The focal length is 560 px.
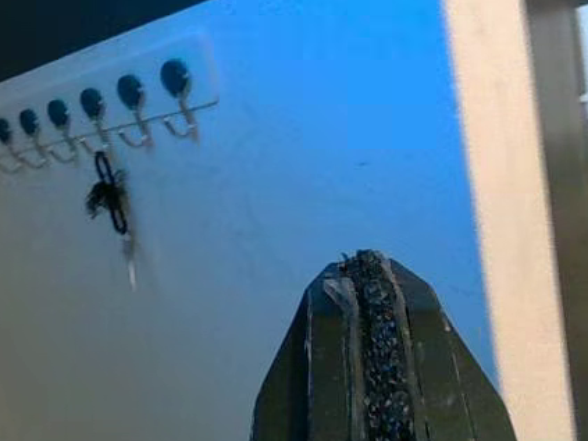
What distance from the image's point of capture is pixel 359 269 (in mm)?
96

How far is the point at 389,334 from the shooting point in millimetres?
81

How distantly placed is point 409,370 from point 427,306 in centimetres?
1.4

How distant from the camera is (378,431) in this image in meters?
0.07

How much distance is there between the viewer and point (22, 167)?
1.534 feet

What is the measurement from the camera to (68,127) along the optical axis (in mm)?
419

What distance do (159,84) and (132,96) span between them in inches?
1.09

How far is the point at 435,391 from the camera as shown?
0.243 ft

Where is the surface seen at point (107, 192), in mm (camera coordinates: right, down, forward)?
(-136, -21, 414)

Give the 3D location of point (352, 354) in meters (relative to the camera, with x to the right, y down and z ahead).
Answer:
(0.008, 0.019, 0.078)

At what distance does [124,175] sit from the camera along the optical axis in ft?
1.32

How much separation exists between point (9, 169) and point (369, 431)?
19.13 inches

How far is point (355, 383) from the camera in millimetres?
75

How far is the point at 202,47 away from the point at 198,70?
0.01m

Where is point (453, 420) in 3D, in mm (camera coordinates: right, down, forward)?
(20, 25, 71)

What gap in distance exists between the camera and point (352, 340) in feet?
0.26
